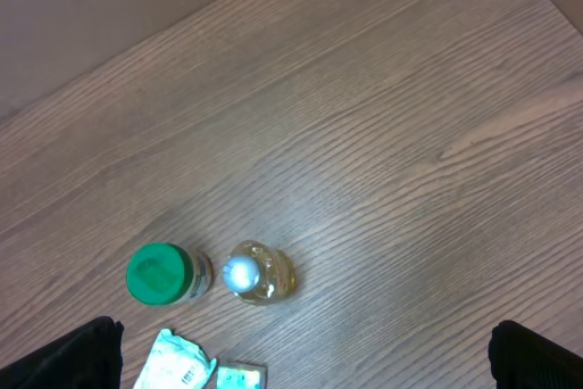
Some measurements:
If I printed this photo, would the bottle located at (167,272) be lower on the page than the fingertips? No.
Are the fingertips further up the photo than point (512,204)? No.
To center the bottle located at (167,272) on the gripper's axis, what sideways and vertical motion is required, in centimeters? 15.6cm left / 15.5cm down.
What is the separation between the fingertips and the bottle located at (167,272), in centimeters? 33.2cm.
